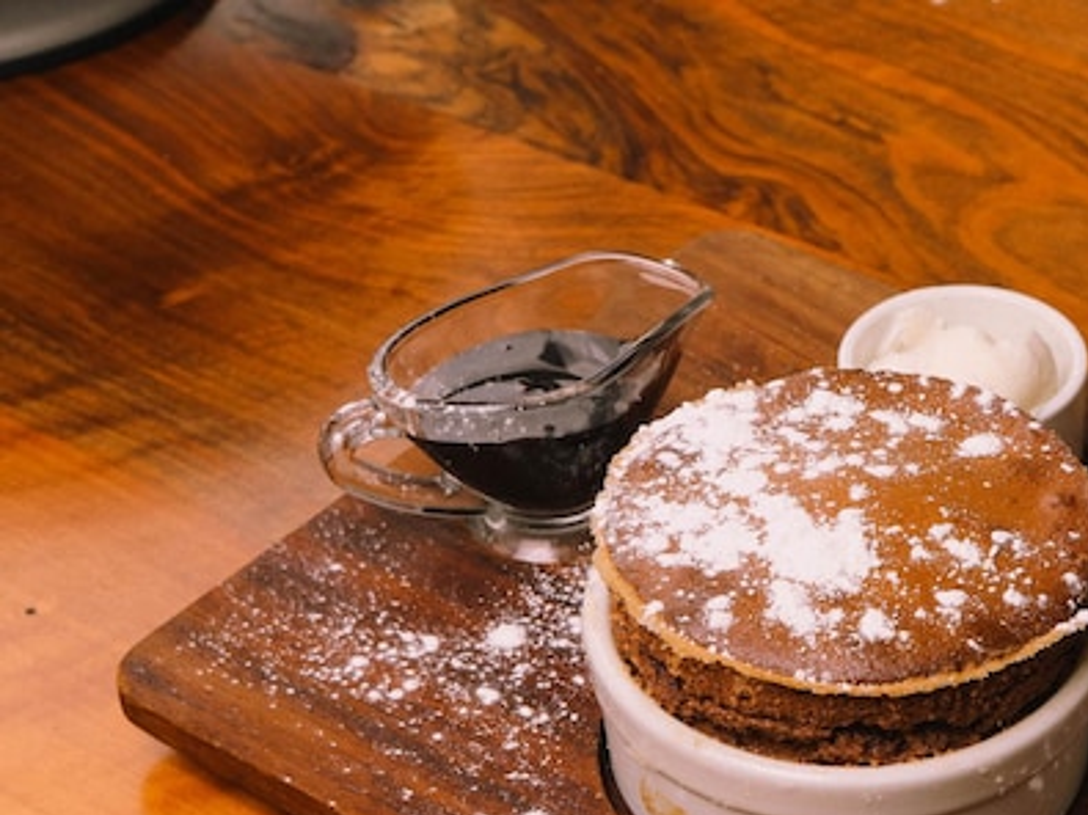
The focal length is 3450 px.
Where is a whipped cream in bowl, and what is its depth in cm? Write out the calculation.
Pixel: (979, 348)
Edge pixels: (860, 315), (1086, 375)
Apparent size = √((1086 - 860)² + (375 - 315)²) = 234 px
Real size ≈ 5.3 cm
Depth = focal length × real size / apparent size = 3450 × 5.3 / 234 = 78.1 cm
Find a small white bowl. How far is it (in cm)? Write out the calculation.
Pixel: (846, 799)
Edge pixels: (615, 783), (1072, 794)
Apparent size = √((1072 - 615)² + (794 - 783)²) = 457 px
Real size ≈ 8.9 cm
Depth = focal length × real size / apparent size = 3450 × 8.9 / 457 = 67.2 cm
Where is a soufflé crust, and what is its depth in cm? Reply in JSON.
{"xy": [846, 563], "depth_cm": 66.6}
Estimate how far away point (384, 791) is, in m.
0.704
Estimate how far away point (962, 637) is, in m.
0.650
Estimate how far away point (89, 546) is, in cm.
79.7
